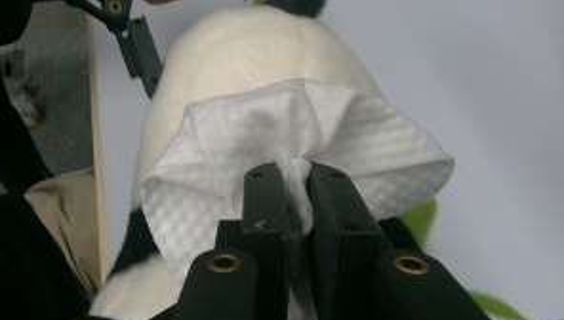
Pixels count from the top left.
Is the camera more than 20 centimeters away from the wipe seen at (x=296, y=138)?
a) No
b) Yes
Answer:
a)
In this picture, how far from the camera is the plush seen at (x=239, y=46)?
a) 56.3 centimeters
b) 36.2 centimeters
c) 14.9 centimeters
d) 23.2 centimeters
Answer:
c)
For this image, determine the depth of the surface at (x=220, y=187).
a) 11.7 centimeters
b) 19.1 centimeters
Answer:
a)
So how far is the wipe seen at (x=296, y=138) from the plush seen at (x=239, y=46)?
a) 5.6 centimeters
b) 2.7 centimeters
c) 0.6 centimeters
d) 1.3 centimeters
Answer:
a)
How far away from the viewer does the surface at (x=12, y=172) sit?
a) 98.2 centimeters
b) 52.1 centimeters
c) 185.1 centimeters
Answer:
b)
